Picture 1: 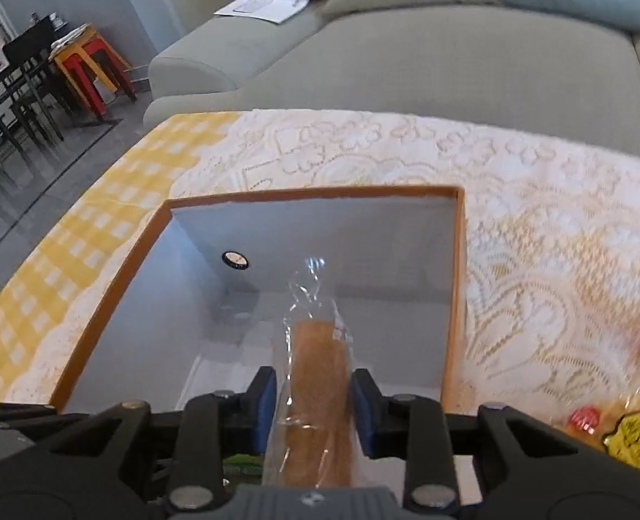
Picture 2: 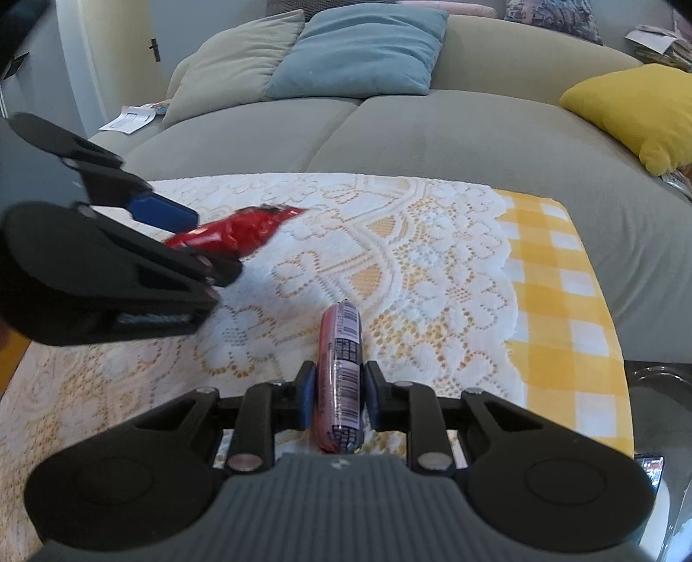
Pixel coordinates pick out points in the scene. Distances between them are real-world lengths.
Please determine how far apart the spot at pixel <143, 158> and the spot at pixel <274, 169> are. 16.4 inches.
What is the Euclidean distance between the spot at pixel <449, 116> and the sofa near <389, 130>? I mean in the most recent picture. 4.6 inches.
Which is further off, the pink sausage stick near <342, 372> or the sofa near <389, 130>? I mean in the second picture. The sofa.
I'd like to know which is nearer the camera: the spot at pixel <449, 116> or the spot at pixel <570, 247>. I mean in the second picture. The spot at pixel <570, 247>.
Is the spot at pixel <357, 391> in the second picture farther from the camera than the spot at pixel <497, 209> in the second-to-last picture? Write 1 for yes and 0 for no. 0
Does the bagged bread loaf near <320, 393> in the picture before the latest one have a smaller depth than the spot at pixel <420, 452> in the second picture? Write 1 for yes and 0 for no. 0
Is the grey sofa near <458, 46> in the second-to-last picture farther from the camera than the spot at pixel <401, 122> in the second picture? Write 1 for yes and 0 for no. 1
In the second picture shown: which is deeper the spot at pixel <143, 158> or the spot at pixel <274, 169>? The spot at pixel <143, 158>.
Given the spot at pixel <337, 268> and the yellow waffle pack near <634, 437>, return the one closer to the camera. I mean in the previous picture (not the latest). The yellow waffle pack near <634, 437>.
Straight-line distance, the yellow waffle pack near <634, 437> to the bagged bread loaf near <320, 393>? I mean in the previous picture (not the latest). 7.3 inches.
